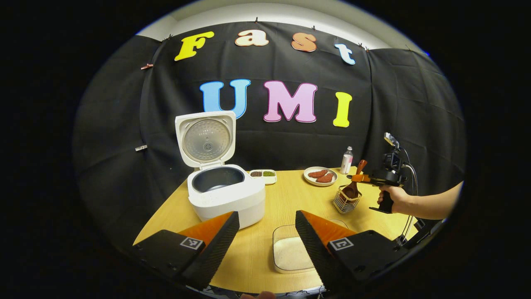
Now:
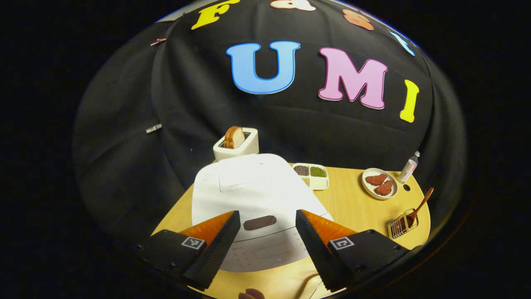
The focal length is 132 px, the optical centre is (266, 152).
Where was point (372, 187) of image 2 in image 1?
[314, 179]
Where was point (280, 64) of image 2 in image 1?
[236, 98]
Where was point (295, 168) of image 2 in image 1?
[251, 173]
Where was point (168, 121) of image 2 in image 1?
[152, 143]
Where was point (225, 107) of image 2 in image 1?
hidden
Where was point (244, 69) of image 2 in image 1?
[212, 103]
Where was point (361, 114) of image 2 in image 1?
[298, 128]
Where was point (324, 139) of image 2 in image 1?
[271, 151]
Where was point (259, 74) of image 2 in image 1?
[222, 107]
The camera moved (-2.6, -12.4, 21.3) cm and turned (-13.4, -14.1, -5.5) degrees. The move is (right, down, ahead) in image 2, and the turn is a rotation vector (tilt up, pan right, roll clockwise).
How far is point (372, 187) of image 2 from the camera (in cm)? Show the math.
In image 1: (314, 179)
Lens distortion: too large to triangulate
Estimated depth ≈ 42.2 cm
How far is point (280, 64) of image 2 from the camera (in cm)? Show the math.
In image 1: (236, 98)
Lens distortion: too large to triangulate
Estimated depth ≈ 43.1 cm
